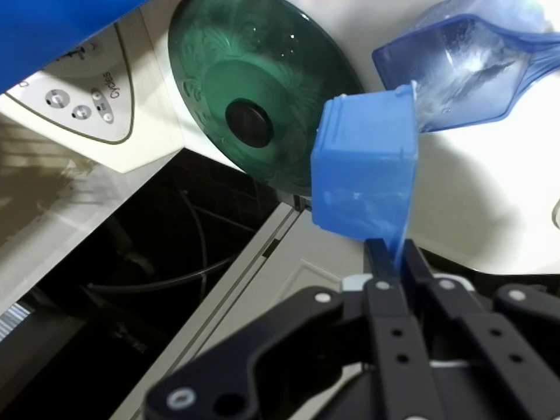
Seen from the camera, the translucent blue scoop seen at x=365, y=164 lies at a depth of 0.153 meters.
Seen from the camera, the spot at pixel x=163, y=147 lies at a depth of 0.562 meters.
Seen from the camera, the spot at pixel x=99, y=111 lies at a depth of 0.488 meters.
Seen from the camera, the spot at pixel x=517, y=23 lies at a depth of 0.223 meters.
